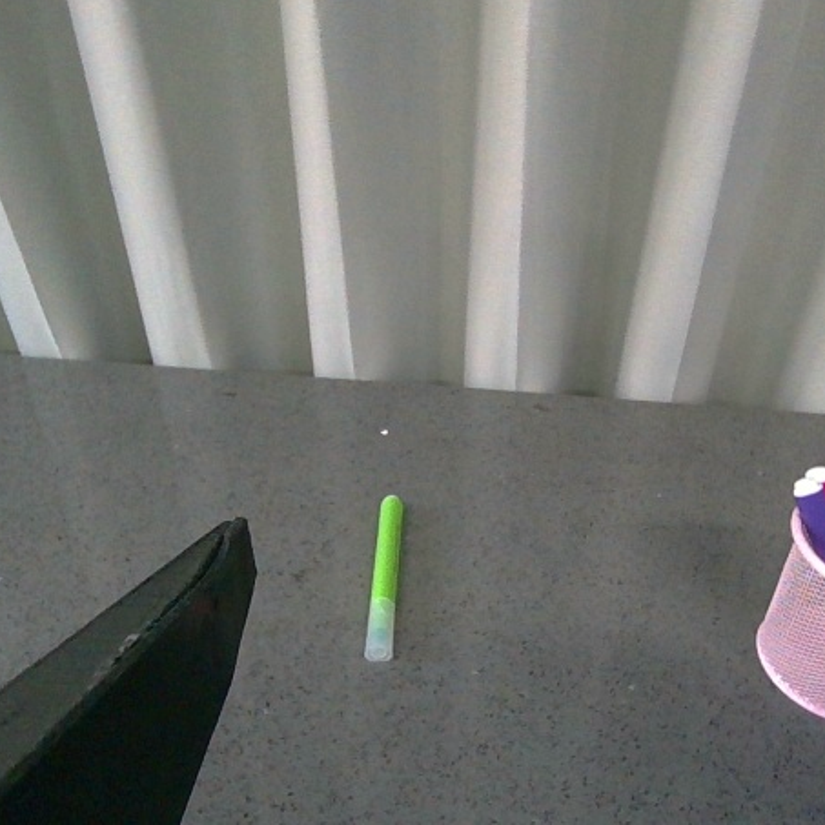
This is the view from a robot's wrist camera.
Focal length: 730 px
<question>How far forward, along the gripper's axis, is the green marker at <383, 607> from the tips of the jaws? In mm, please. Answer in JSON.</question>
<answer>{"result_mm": 240}</answer>
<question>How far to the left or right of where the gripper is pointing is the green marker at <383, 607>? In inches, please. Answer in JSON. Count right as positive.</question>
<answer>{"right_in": -2.5}</answer>
